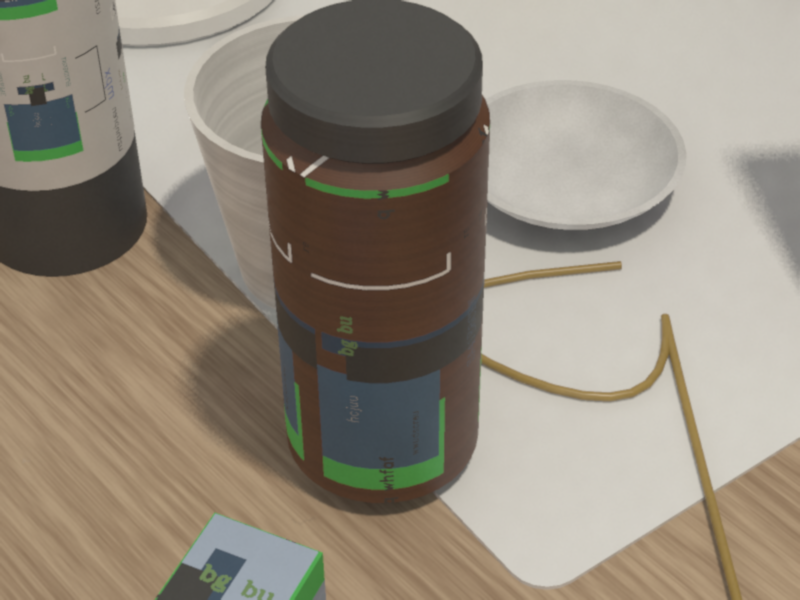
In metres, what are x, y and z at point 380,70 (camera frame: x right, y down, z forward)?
(-0.005, -0.058, 0.407)

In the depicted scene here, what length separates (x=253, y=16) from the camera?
27.18 inches

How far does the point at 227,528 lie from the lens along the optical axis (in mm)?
394

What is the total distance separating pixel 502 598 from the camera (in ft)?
1.549

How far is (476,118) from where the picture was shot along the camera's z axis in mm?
420

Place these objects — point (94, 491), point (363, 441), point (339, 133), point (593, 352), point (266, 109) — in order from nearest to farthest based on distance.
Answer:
point (339, 133), point (266, 109), point (363, 441), point (94, 491), point (593, 352)

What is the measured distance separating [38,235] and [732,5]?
1.040 feet

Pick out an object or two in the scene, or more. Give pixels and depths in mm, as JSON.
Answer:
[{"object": "jar", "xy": [378, 243], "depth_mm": 416}]

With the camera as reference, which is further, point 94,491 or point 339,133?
point 94,491

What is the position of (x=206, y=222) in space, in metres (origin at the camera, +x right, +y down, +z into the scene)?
(-0.071, -0.028, 0.593)

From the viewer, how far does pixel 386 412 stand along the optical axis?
461mm

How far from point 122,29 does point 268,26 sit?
137 mm

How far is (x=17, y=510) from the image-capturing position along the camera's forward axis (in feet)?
1.632

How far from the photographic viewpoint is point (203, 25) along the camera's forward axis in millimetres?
671

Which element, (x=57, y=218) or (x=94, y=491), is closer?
(x=94, y=491)

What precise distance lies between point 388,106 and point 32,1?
15.6 centimetres

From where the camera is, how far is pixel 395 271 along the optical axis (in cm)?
42.4

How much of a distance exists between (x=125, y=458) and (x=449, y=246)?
147 millimetres
